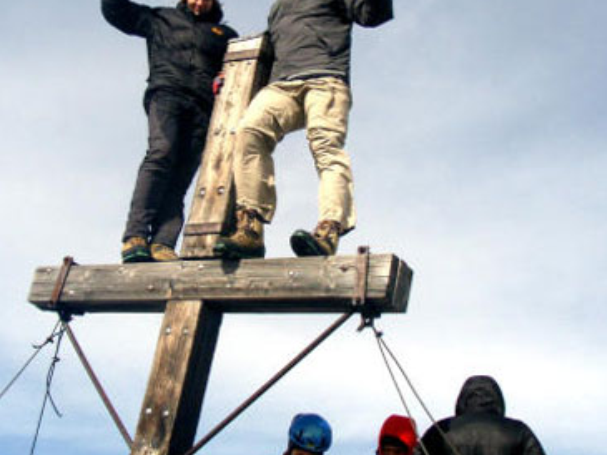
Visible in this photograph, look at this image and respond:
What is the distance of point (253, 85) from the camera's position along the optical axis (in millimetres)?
6387

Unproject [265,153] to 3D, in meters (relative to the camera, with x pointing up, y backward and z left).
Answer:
(0.52, -5.93, 0.27)

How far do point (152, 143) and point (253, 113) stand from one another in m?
1.08

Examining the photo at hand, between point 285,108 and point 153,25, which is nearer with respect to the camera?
point 285,108

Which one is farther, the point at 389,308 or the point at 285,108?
the point at 285,108

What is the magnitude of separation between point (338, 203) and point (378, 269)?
0.79 meters

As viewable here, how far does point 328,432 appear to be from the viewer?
5078 mm

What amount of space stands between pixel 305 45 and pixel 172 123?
1246 mm

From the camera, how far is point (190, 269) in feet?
18.2

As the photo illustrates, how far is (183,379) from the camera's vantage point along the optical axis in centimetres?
511

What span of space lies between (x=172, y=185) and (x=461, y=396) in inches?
108

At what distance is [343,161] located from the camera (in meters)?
5.75

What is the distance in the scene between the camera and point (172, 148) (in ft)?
21.5

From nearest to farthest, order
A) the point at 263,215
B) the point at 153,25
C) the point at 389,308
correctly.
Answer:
the point at 389,308
the point at 263,215
the point at 153,25

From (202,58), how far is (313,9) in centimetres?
108

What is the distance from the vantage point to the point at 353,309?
4944 mm

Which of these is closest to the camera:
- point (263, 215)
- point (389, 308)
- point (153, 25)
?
point (389, 308)

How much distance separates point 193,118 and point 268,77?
688 mm

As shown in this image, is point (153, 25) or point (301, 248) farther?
point (153, 25)

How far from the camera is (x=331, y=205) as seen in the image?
18.2 feet

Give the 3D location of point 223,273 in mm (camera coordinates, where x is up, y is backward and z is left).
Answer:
(-287, -5399, 503)

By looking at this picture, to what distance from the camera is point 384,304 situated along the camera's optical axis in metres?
4.85

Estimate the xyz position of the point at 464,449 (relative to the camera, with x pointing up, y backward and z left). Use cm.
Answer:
(-124, -494, -90)
